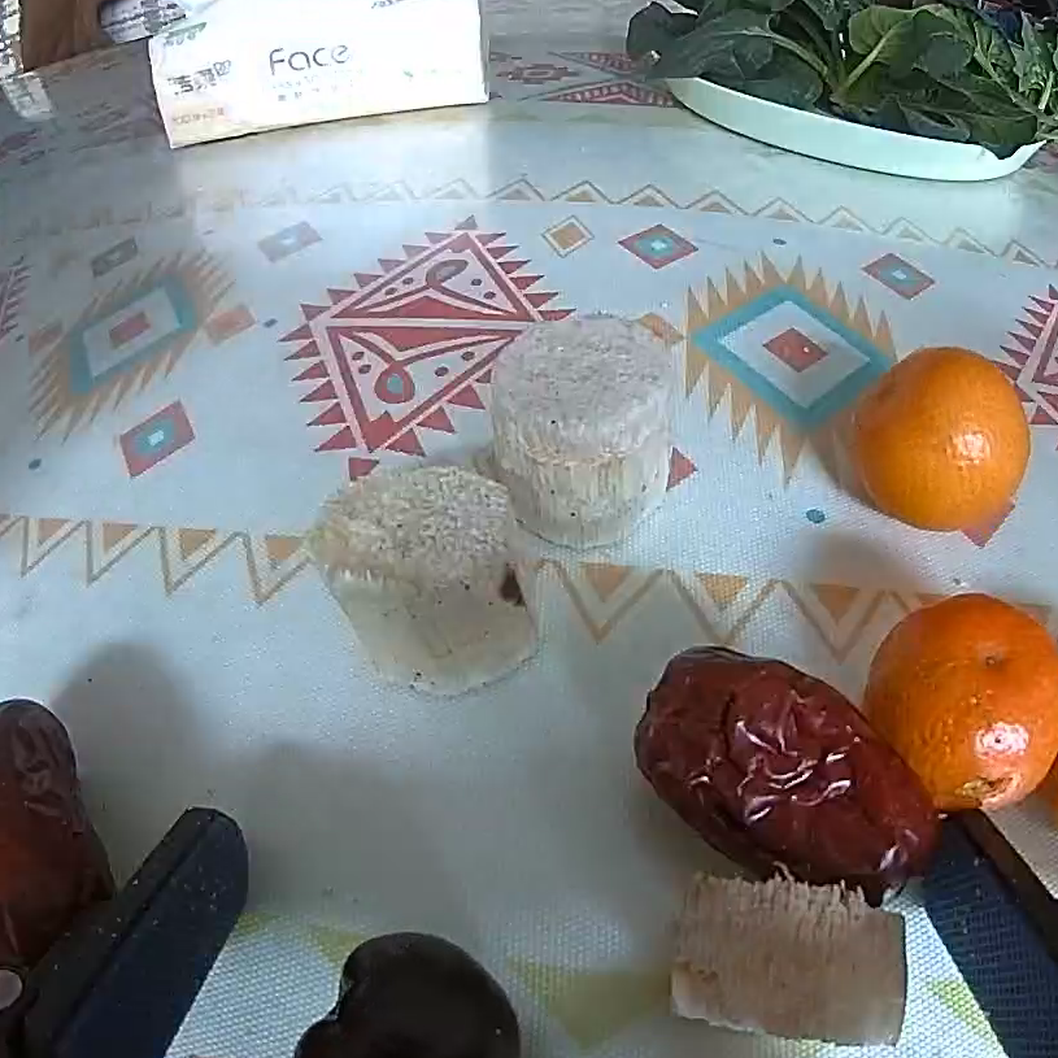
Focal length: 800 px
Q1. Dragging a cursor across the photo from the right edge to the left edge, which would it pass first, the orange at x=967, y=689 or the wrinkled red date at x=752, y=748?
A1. The orange

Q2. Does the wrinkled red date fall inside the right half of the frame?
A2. Yes

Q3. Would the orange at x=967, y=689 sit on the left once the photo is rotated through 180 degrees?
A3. Yes

